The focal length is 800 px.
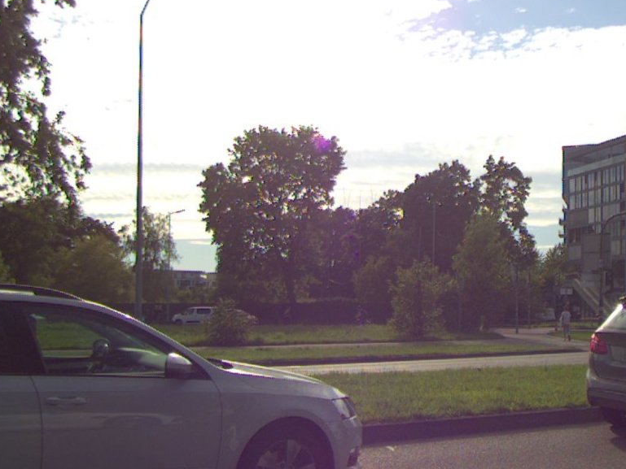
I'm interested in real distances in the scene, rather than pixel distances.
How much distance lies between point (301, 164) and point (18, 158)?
58.5 m

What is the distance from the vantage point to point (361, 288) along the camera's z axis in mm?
74268

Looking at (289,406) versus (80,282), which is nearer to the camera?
(289,406)

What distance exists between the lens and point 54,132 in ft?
69.4

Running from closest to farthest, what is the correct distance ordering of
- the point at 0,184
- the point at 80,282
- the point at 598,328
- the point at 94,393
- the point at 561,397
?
the point at 94,393 → the point at 598,328 → the point at 561,397 → the point at 0,184 → the point at 80,282

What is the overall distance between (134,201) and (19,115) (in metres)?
3.71

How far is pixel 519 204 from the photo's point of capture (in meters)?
75.1

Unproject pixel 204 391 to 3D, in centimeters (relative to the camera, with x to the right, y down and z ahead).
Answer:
(-66, 93, 496)

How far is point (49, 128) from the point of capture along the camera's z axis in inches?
803

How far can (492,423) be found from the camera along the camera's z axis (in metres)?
8.55

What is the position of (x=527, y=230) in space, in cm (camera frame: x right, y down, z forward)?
(1988, -36, 7285)

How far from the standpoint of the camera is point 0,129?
2182cm

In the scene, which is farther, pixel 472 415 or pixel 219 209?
pixel 219 209

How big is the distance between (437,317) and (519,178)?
38.4 meters

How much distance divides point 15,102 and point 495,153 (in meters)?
61.8

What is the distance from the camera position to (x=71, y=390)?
180 inches

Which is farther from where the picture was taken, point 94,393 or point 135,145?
point 135,145

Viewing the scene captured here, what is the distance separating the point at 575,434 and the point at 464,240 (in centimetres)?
3673

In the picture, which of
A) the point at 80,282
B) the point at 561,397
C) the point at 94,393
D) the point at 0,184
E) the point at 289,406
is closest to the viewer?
the point at 94,393

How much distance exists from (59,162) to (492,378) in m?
14.4

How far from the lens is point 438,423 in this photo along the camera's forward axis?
8.43 m

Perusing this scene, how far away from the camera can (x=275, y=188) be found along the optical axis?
78.9 m

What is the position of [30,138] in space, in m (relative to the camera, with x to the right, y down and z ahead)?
(-7.40, -2.41, 21.83)
